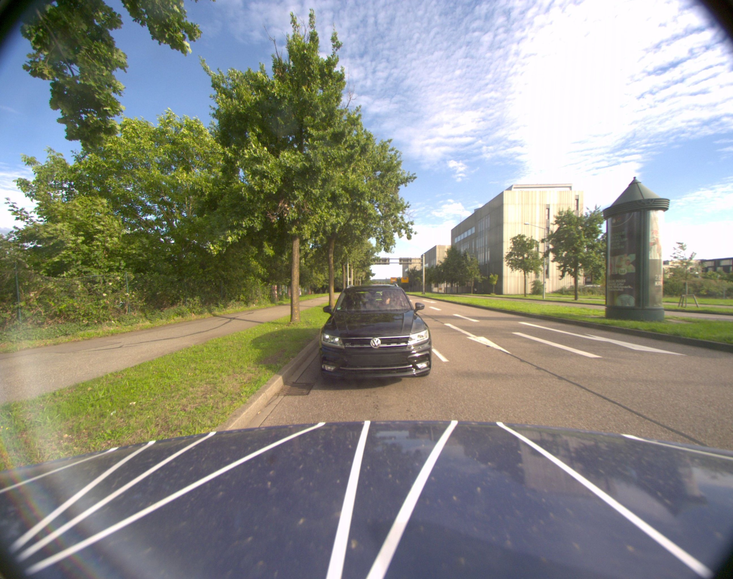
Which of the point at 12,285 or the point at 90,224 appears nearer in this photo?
the point at 12,285

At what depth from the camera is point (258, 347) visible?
7078 mm

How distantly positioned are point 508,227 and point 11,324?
67.2m

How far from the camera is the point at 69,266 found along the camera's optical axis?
28.2ft

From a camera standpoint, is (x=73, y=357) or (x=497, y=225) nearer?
(x=73, y=357)

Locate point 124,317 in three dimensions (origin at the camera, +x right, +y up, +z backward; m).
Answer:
(-8.06, -0.82, -8.53)

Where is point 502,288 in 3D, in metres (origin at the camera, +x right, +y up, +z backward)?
(30.74, 0.83, -58.58)

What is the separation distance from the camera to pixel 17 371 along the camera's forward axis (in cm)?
471

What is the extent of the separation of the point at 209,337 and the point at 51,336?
340cm

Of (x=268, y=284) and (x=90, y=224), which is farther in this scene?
(x=268, y=284)

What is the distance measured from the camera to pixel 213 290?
14444 mm

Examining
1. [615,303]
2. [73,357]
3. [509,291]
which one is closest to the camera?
[73,357]

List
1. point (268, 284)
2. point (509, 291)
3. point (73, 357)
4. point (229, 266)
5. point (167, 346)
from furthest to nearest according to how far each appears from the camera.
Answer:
1. point (509, 291)
2. point (268, 284)
3. point (229, 266)
4. point (167, 346)
5. point (73, 357)

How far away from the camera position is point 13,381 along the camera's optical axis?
426cm

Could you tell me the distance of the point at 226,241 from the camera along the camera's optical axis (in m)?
7.32

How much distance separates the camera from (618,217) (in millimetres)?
9621

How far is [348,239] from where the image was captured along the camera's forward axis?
21666mm

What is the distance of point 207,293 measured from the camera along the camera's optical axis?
13160 millimetres

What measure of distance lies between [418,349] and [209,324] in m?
9.95

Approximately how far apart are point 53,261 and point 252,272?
8409mm

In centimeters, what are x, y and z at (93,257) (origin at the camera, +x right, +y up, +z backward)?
(-945, 119, -887)

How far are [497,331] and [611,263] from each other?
5.47m

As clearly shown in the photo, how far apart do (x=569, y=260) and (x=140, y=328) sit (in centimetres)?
3892
